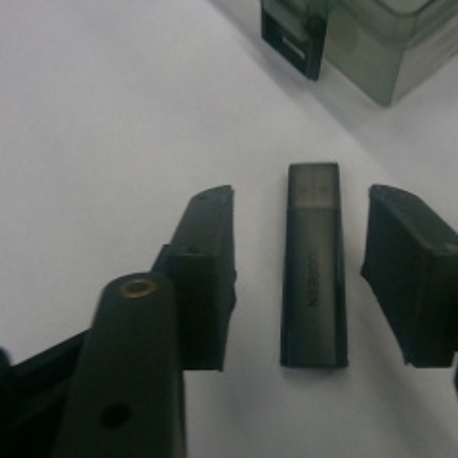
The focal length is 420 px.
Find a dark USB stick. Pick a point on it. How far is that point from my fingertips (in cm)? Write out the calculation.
Where the fingertips would meet: pixel (305, 252), depth ≈ 11.2 cm
Dark USB stick: pixel (313, 319), depth ≈ 11.3 cm
Forward = object depth − fingertip depth = 11.3 − 11.2 = 0.1 cm
Right of the fingertips ≈ 0.3 cm
Down from the fingertips ≈ 1.8 cm
Distance = √(forward² + right² + down²) = √(0.1² + 0.3² + 1.8²) = 1.8 cm
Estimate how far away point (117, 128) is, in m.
0.151
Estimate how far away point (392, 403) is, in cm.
11.2
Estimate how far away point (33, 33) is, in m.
0.171
